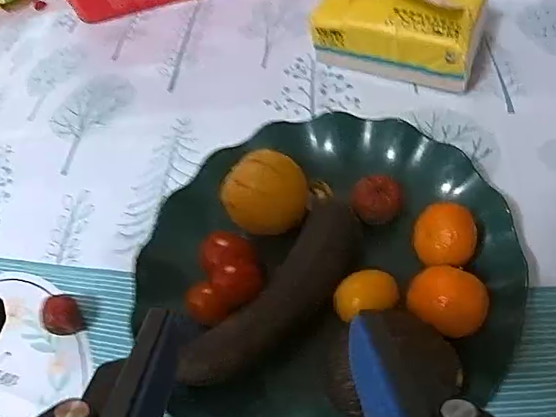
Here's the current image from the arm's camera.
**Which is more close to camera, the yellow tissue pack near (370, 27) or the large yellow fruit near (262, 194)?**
The large yellow fruit

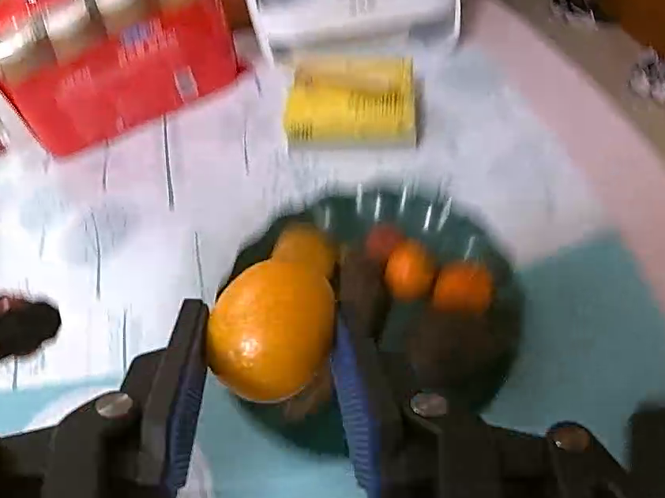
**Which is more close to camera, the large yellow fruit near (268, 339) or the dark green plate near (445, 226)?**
The large yellow fruit

